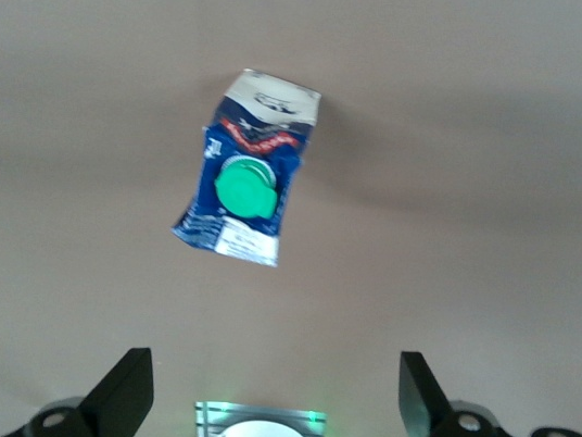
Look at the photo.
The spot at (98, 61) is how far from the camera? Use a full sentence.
In this image, the depth of the spot at (98, 61) is roughly 40.1cm.
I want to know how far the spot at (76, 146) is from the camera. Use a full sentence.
Along the camera's viewing axis, the spot at (76, 146) is 44.7cm out.
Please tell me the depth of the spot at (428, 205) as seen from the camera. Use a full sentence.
The spot at (428, 205) has a depth from the camera of 44.8cm.
